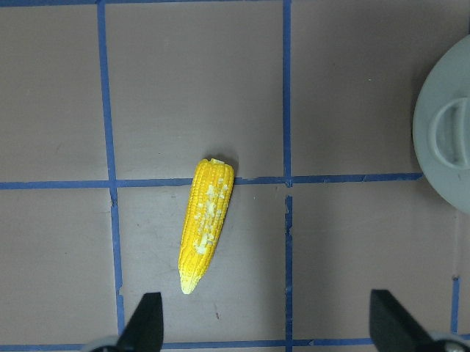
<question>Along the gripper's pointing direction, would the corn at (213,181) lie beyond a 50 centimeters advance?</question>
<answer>nope</answer>
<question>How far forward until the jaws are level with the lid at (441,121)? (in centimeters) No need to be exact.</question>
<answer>21 centimeters</answer>
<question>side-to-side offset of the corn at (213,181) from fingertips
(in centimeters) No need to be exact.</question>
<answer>left 4 centimeters</answer>
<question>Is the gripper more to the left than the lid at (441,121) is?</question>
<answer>yep</answer>
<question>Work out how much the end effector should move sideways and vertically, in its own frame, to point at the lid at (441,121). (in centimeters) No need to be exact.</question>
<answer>right 20 centimeters, up 9 centimeters</answer>
